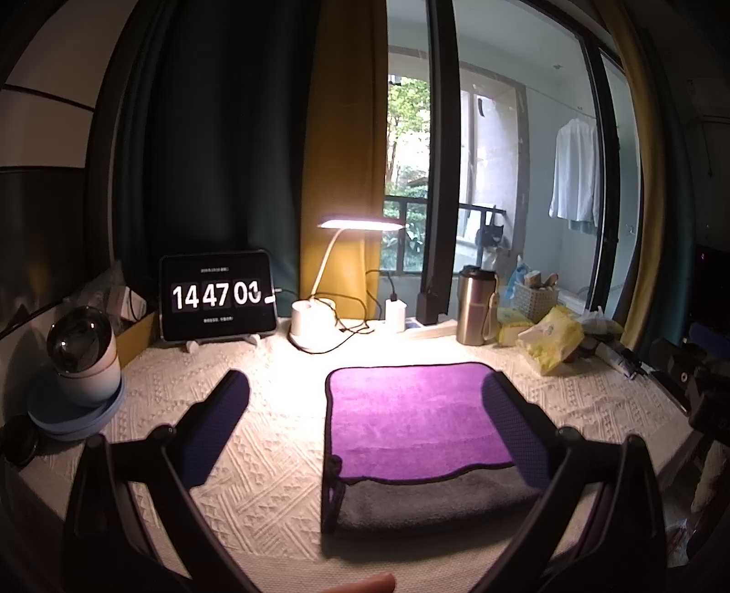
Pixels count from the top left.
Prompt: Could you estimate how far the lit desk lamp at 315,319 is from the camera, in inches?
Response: 22.0 inches

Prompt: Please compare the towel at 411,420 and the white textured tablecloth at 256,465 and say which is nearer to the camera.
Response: the white textured tablecloth

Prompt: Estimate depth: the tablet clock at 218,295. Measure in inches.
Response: 20.5 inches

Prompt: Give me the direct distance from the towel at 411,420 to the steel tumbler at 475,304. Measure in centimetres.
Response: 30.0 centimetres

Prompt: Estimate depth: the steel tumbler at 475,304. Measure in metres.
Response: 0.546 metres

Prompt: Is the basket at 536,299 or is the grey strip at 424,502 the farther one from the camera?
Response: the basket

